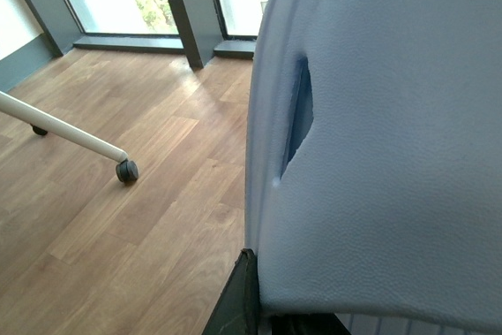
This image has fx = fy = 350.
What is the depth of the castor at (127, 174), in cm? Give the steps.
Real size ≈ 5.9 cm
Edges: (123, 161), (130, 182)
Size in the image = √((130 - 123)² + (182 - 161)²) = 22 px
Distance = focal length × real size / size in the image = 350 × 5.9 / 22 = 93.9 cm
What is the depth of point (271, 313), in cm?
7.6
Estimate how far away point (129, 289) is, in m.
0.71
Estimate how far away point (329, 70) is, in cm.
7.0
